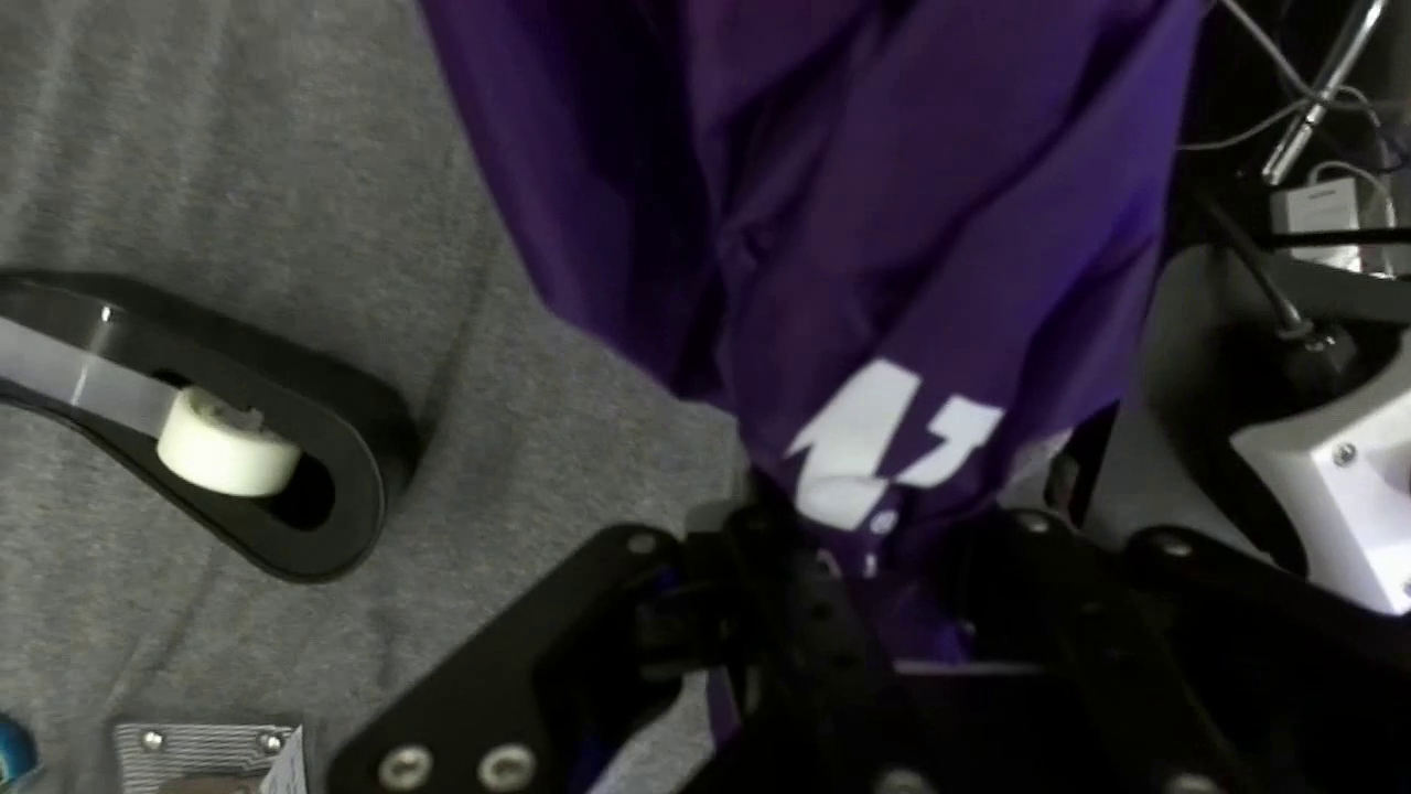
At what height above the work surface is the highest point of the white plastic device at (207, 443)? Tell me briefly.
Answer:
Its top is 2.5 inches up.
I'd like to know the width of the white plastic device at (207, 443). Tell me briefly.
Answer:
It measures about 1.0 inches.
